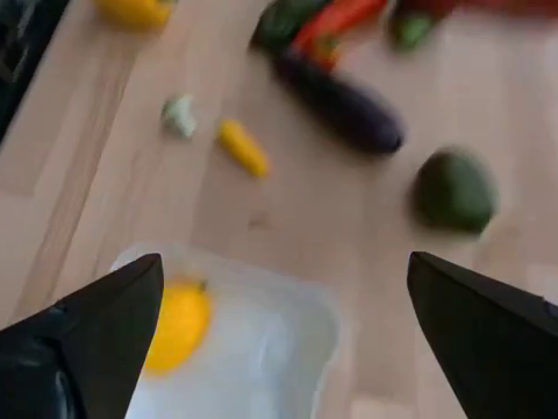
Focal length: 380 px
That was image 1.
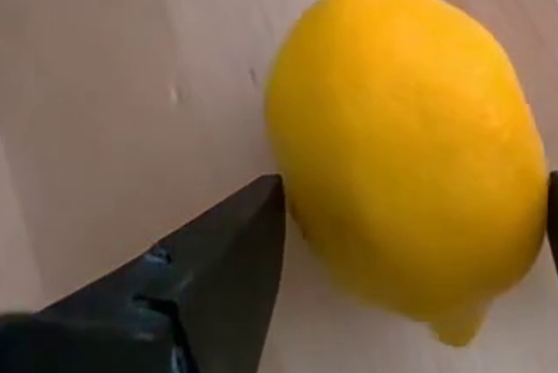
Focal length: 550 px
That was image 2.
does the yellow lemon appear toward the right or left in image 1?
left
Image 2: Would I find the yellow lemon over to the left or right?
right
